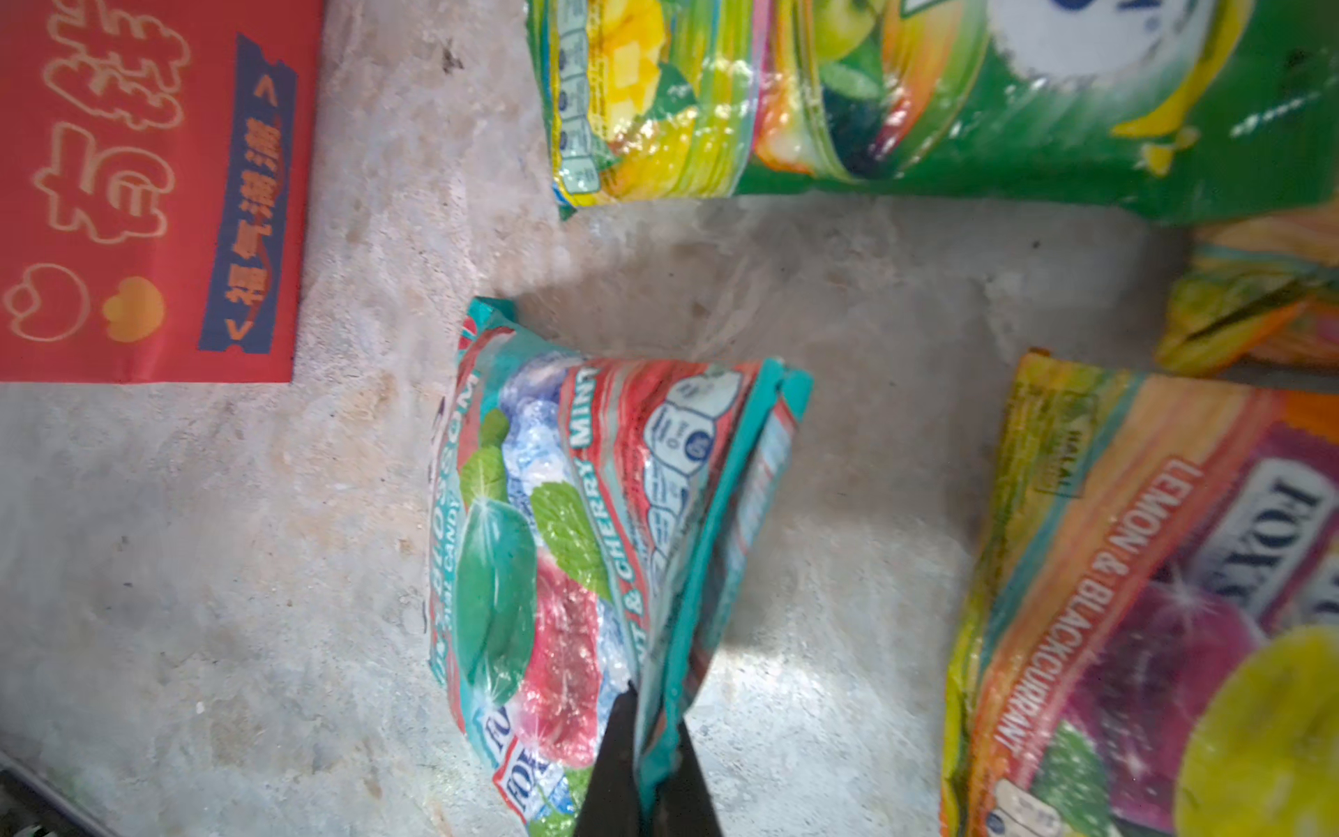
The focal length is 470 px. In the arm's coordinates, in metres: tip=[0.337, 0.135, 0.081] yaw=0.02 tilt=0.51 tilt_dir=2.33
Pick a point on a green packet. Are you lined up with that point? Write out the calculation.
Green packet: pixel (1164, 109)
Going straight down, the gripper lands at: (711, 592)
Gap right in the image ≈ 0.092 m
Gap up in the image ≈ 0.111 m
Image right, in the arm's axes = (cos(yaw), sin(yaw)) = (cos(0.02), sin(0.02)) = (1.000, 0.020)
Image up, in the arm's axes = (-sin(yaw), cos(yaw)) = (-0.020, 1.000)
Move = gap right · image right + gap up · image up = 0.092 · (1.000, 0.020) + 0.111 · (-0.020, 1.000) = (0.090, 0.113) m
New position = tip + move = (0.337, 0.135) + (0.090, 0.113) = (0.427, 0.248) m
Distance to move = √(0.090² + 0.113²) = 0.144 m
Lined up (within 0.02 m)? 0.144 ≥ 0.02, so no
